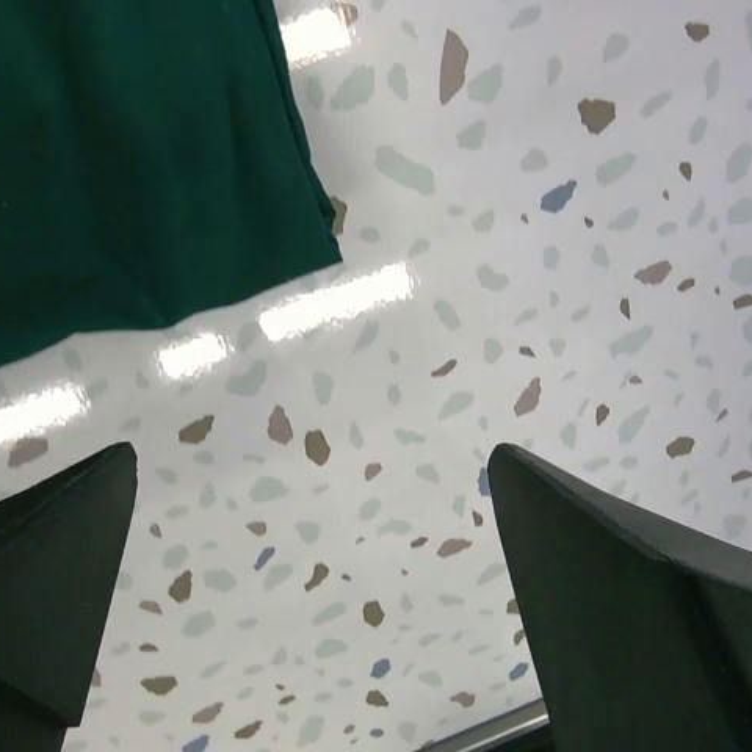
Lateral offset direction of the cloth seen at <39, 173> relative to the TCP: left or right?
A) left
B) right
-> A
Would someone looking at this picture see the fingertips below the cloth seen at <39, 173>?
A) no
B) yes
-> B
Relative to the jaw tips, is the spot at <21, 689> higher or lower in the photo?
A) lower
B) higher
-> A
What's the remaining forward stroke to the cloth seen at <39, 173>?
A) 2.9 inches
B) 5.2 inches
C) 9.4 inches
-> B
